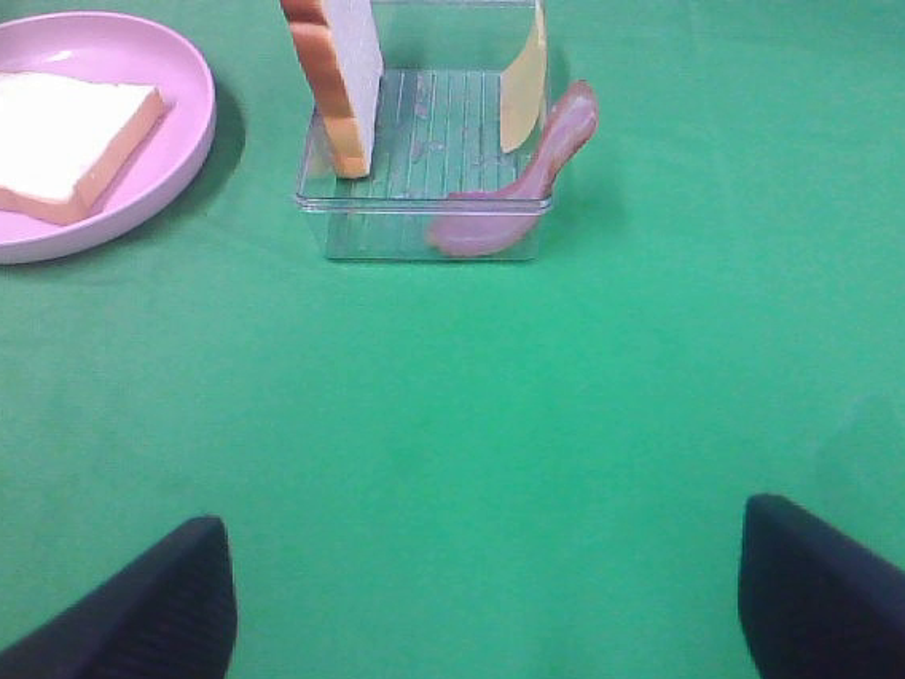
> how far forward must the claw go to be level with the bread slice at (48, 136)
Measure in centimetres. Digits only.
37.4
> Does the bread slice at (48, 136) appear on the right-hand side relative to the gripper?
no
